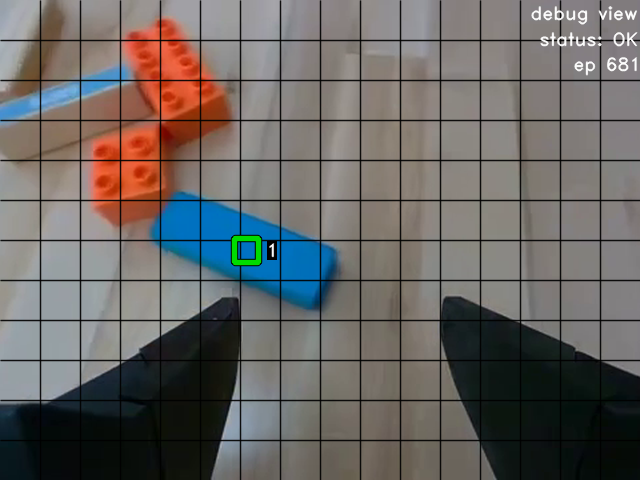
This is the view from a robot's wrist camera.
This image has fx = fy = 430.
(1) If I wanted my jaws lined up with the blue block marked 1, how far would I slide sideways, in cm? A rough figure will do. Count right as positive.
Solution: -3
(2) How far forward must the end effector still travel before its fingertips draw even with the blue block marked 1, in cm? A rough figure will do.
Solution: 7
